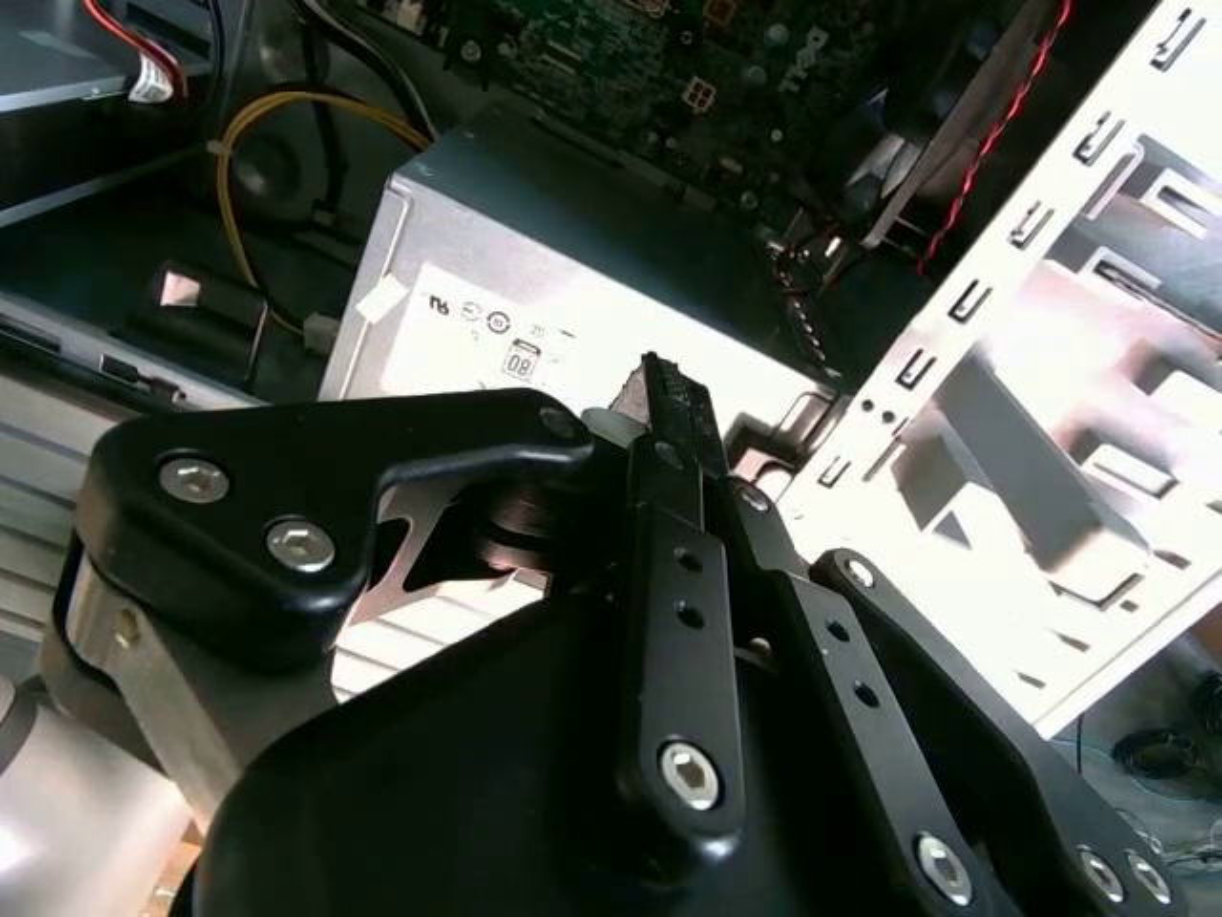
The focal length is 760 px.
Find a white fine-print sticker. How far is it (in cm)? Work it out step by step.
Position in the image: (464, 339)
Edges: (401, 326), (564, 381)
Span in pixels = sqrt((564 - 401)^2 + (381 - 326)^2) = 172 px
Physical span: about 4.9 cm
Distance from the camera = focal length * physical span / span in pixels = 760 * 4.9 / 172 = 21.7 cm
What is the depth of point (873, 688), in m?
0.086
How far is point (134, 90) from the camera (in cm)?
26.0
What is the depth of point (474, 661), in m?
0.077
